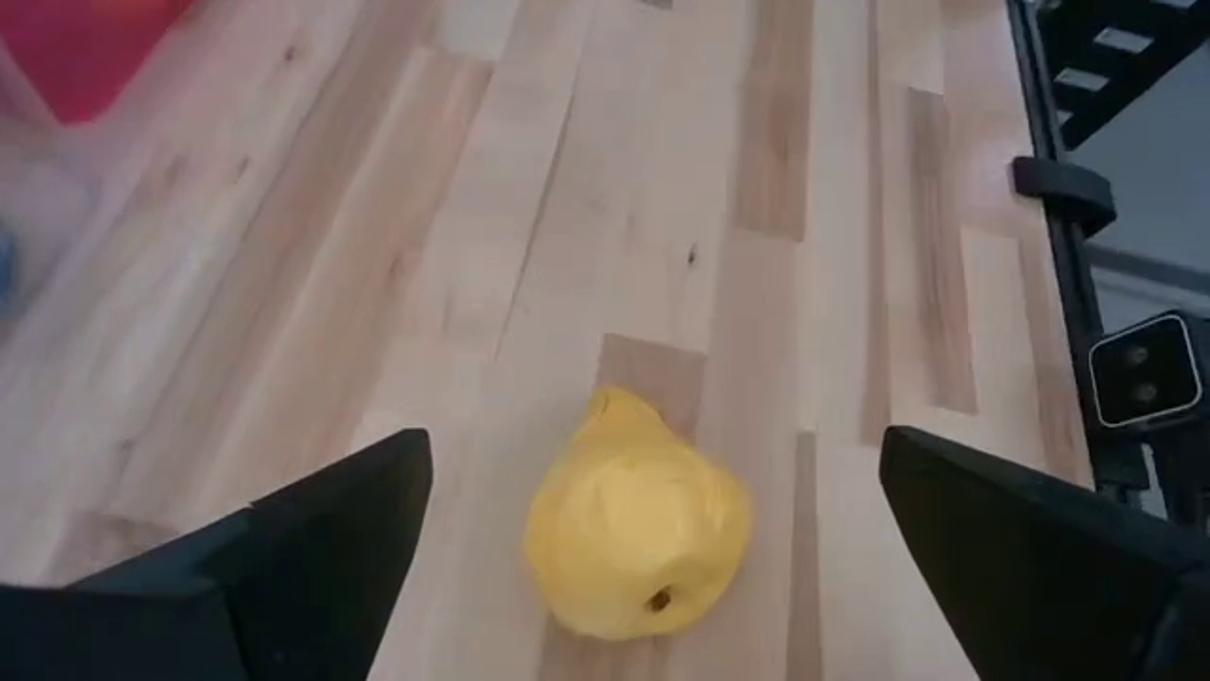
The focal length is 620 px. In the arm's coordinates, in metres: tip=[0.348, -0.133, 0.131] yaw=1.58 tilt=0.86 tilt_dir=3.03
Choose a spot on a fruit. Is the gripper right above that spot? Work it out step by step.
Fruit: at (639, 511)
Where the gripper would land: (611, 535)
Gap right in the picture ≈ 0.008 m
Gap up in the picture ≈ 0.007 m
Picture right, in the arm's axes = (cos(yaw), sin(yaw)) = (cos(1.58), sin(1.58)) = (-0.009, 1.000)
Picture up, in the arm's axes = (-sin(yaw), cos(yaw)) = (-1.000, -0.009)
Move = gap right · picture right + gap up · picture up = 0.008 · (-0.009, 1.000) + 0.007 · (-1.000, -0.009) = (-0.007, 0.008) m
New position = tip + move = (0.348, -0.133) + (-0.007, 0.008) = (0.341, -0.125) m
Distance to move = √((-0.007)² + 0.008²) = 0.011 m
Lined up (within 0.02 m)? 0.011 < 0.02, so yes
